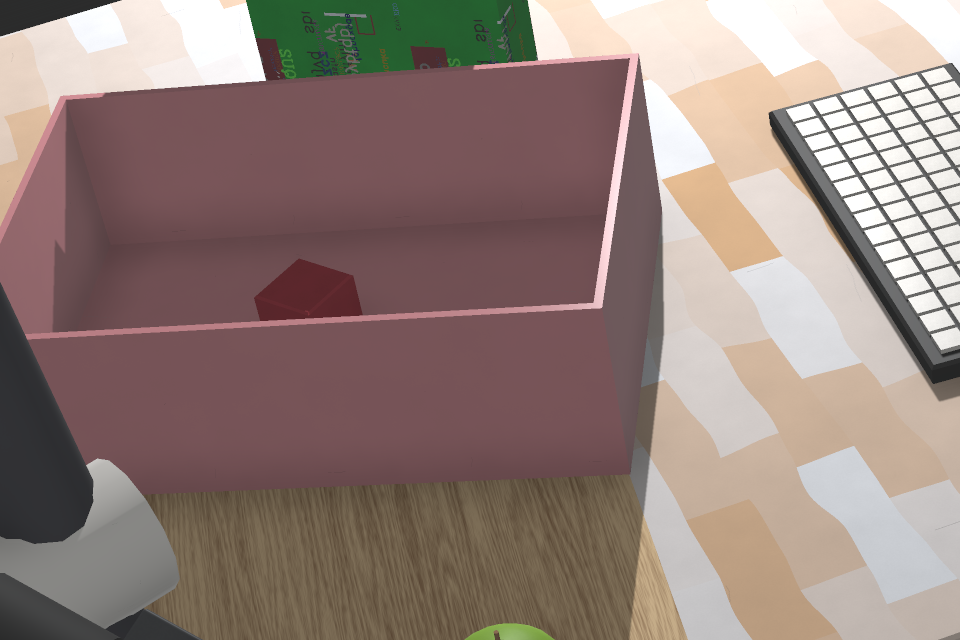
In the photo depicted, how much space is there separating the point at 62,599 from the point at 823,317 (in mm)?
533

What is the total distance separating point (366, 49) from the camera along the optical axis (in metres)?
1.796

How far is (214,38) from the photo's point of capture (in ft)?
6.402

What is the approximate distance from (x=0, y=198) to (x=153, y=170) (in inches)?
6.79

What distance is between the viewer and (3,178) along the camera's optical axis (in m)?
1.841

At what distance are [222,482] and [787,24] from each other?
57.4cm

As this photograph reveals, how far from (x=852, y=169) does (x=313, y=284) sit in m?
0.355

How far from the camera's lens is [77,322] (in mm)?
1673

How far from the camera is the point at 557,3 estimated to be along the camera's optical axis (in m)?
1.909

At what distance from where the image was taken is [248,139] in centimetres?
167.5

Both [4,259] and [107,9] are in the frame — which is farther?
[107,9]

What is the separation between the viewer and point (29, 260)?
1.596 metres

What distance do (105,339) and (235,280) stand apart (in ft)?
0.772

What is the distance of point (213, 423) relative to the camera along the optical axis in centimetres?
148.8

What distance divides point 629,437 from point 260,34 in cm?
49.9

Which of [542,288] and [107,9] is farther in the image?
[107,9]

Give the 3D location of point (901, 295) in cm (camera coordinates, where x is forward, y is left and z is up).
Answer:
(154.0, -25.2, 1.5)

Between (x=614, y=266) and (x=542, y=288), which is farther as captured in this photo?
(x=542, y=288)

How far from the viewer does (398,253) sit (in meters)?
1.680

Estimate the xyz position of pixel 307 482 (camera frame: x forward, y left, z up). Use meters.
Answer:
(1.507, 0.101, -0.095)

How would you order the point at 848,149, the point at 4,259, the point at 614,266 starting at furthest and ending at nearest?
the point at 848,149
the point at 4,259
the point at 614,266

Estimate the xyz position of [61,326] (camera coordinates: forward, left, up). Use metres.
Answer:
(1.644, 0.267, -0.004)

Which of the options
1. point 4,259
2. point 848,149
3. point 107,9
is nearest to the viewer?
point 4,259
